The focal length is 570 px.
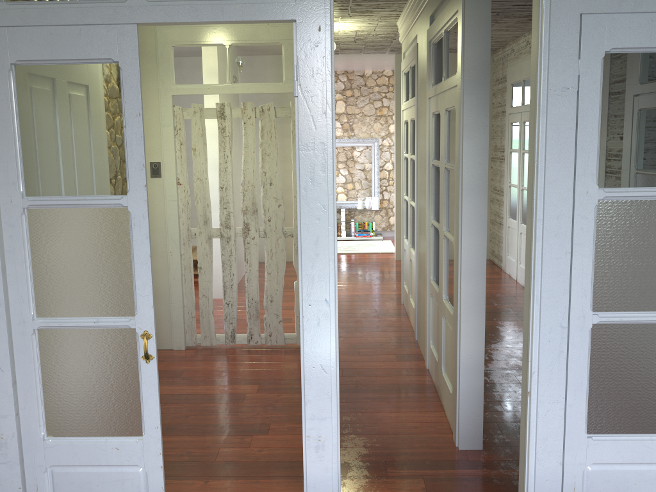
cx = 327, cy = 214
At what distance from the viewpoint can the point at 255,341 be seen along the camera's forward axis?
16.3ft

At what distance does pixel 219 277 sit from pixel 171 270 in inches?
65.7

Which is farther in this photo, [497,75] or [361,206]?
[361,206]

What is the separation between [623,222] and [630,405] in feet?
2.16

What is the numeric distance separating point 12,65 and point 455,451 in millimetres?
2928

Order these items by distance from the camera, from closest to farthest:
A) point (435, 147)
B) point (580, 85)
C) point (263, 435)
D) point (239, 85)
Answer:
point (580, 85) → point (263, 435) → point (435, 147) → point (239, 85)

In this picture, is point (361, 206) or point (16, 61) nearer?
point (16, 61)

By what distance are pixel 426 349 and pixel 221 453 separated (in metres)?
1.82

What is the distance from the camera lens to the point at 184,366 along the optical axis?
15.0 ft

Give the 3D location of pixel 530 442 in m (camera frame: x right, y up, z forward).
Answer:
(0.72, -0.81, 2.02)

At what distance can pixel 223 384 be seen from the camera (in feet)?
13.9

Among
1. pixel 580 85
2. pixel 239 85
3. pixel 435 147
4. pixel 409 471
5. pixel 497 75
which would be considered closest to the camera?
pixel 580 85

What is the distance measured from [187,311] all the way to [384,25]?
3.57m

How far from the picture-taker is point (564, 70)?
72.3 inches

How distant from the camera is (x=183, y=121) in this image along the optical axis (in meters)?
4.74

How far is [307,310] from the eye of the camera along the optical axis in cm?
196

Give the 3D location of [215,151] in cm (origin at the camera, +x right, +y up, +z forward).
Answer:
(-125, 70, 631)

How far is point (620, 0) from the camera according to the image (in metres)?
1.80

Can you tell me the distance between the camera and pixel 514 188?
7.14 m

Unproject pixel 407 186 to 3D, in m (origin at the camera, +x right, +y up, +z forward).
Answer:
(0.83, 0.29, 5.95)

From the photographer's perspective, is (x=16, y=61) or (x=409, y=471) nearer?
(x=16, y=61)

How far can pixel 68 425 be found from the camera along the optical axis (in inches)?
81.2

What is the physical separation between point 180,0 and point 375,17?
4108 mm
